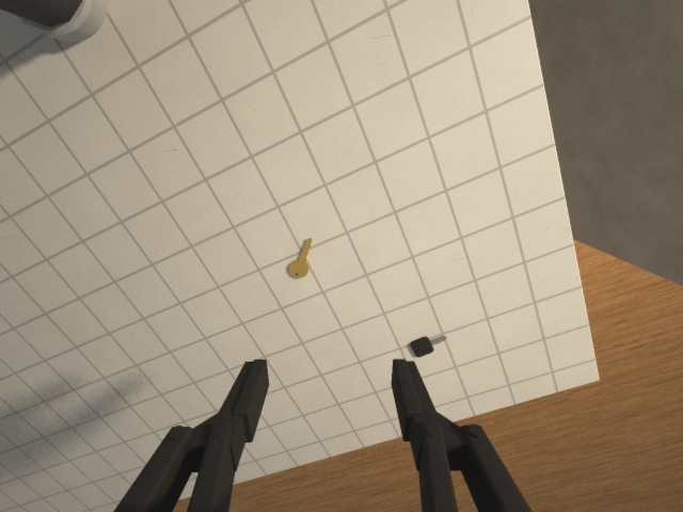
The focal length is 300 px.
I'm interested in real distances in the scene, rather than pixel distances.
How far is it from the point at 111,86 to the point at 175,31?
85 millimetres

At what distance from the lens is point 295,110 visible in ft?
0.962

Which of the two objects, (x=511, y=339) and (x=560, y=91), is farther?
(x=560, y=91)

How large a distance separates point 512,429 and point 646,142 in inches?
66.05

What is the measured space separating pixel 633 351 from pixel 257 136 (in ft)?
6.344

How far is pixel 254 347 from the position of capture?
397 millimetres

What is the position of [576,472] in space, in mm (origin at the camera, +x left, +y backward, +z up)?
(-1363, -1716, -1252)

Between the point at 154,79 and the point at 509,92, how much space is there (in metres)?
0.342

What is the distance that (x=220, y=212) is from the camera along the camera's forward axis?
0.332 meters

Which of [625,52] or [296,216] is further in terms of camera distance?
[625,52]

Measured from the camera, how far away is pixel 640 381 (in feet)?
4.828

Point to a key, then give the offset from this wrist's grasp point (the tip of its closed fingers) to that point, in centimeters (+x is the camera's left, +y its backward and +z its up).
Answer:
(300, 262), offset (4.3, -20.4, 4.8)

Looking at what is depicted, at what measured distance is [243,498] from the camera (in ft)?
6.196

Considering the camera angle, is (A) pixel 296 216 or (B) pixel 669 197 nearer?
(A) pixel 296 216

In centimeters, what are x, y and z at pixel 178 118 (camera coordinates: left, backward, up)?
(16.4, -29.9, 13.8)

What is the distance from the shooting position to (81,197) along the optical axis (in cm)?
33.1

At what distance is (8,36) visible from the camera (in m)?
0.278

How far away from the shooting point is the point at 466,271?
13.76 inches
